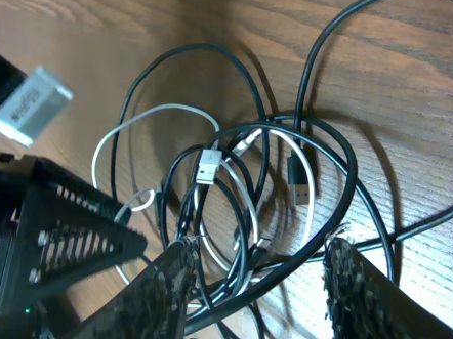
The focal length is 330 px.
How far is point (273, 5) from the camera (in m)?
0.226
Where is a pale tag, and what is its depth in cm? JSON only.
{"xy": [31, 103], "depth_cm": 18.0}
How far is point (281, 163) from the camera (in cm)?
22.6
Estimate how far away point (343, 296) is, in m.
0.078
